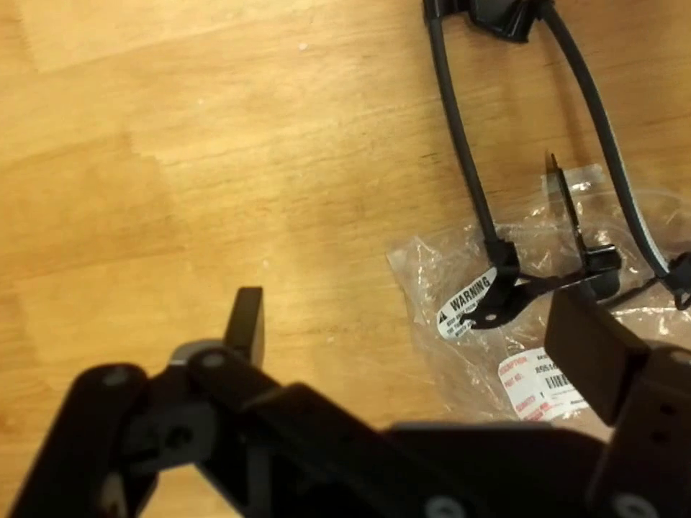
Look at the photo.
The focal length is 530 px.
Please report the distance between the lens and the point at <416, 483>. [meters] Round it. The point at <416, 483> sits about 0.07 m away.
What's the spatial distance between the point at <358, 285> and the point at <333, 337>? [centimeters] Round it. It comes to 5 cm.
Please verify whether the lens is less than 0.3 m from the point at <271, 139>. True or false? false
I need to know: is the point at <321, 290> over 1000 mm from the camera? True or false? false
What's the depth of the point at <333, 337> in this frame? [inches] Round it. Its depth is about 16 in.
